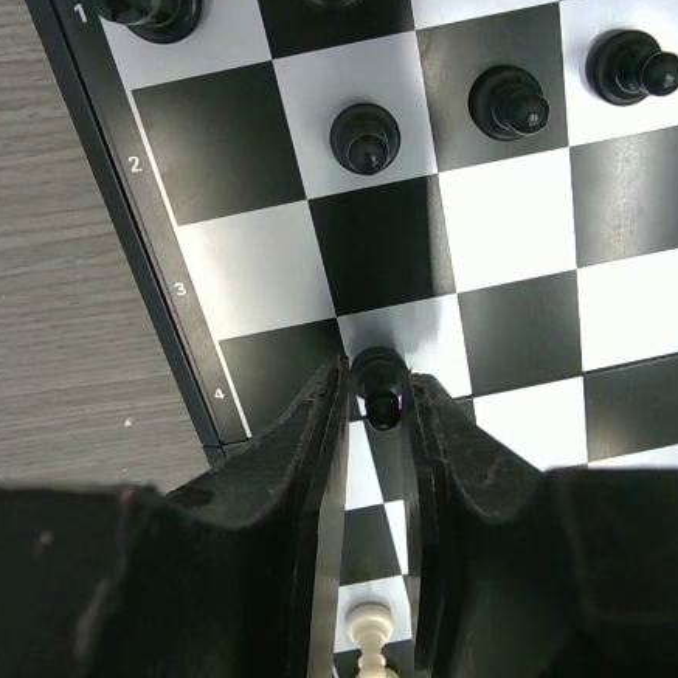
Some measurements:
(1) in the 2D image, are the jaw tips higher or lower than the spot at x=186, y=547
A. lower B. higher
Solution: B
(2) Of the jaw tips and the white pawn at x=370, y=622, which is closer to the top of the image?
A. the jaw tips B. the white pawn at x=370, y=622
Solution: A
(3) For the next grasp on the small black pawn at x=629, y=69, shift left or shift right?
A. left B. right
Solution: B
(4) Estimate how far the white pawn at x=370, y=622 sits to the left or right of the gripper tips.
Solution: 0.4 centimeters left
